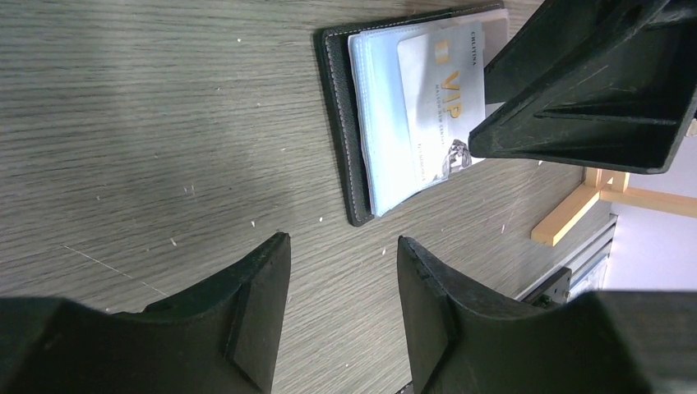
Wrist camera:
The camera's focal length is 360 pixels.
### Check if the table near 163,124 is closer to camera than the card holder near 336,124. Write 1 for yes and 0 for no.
1

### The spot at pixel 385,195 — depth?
201 millimetres

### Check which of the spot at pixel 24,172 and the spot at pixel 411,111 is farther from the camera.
the spot at pixel 411,111

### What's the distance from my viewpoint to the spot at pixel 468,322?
61 millimetres

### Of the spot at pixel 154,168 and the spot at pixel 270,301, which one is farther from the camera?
the spot at pixel 154,168

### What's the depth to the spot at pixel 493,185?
299 millimetres

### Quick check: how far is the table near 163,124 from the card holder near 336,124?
78 millimetres

